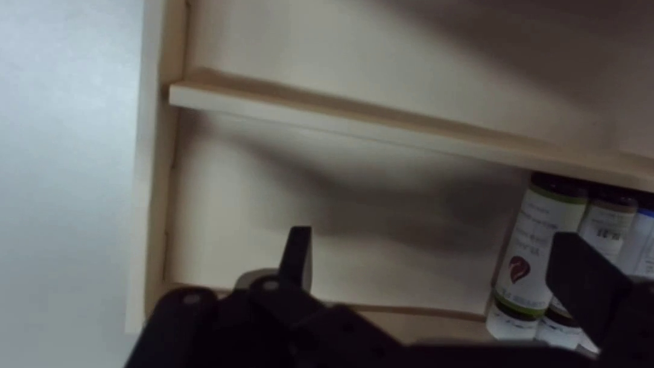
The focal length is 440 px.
(1) Where along the depth axis is the spot at <510, 296>, counting from the camera?
(A) 3.8 inches
(B) 15.5 inches
(C) 7.7 inches
(D) 31.4 inches
Solution: (C) 7.7 inches
(2) How distant is the spot at <483, 358> from the spot at <560, 21>?
(A) 2.9 inches
(B) 21.9 inches
(C) 5.6 inches
(D) 11.1 inches
Solution: (C) 5.6 inches
(3) What distance is the spot at <560, 21> from the camera at?
(A) 0.7 inches
(B) 6.8 inches
(C) 3.1 inches
(D) 1.4 inches
Solution: (B) 6.8 inches
(4) am i right that the spot at <233, 242> is further from camera than the spot at <269, 361>
(A) No
(B) Yes
Solution: (B) Yes
(5) How far away from the viewer does the spot at <53, 270> sit?
(A) 3.9 inches
(B) 7.3 inches
Solution: (B) 7.3 inches
(6) What distance separates the spot at <483, 358> from the camera?
(A) 3.5 inches
(B) 1.8 inches
Solution: (A) 3.5 inches
(7) Please tell me the depth of the spot at <283, 106> as seen from the camera.
(A) 9.9 inches
(B) 6.3 inches
Solution: (B) 6.3 inches
